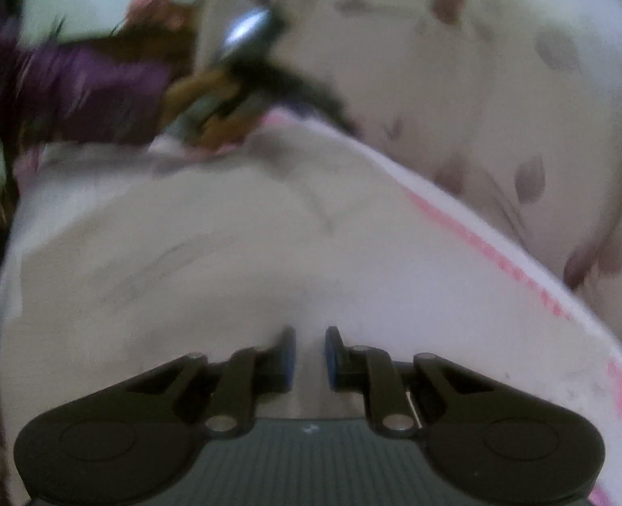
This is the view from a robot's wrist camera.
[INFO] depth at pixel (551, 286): 33 centimeters
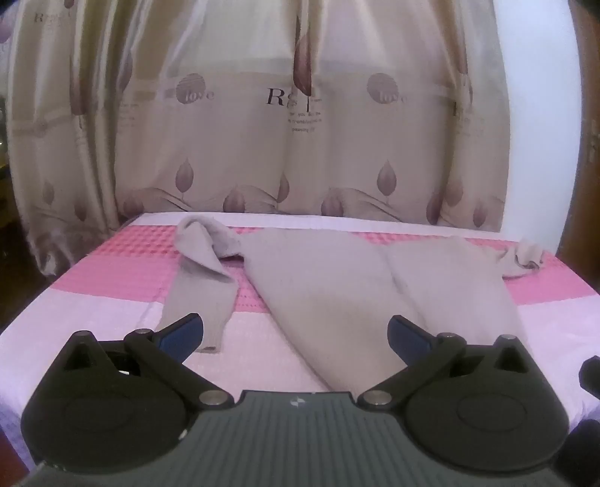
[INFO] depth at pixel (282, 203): 67 centimeters
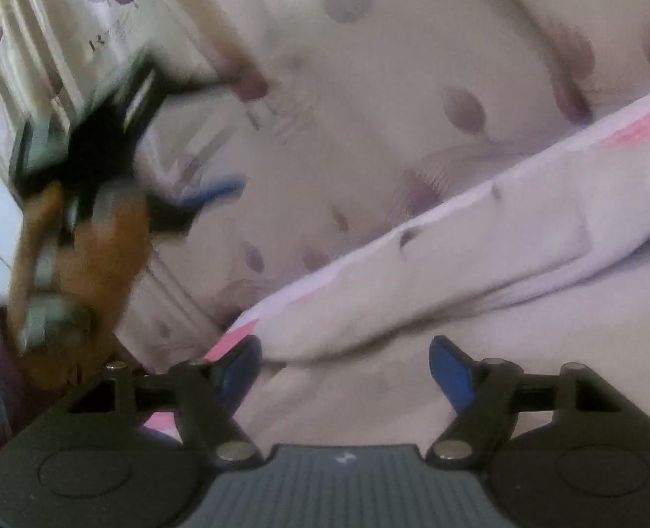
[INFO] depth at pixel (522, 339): 20 centimeters
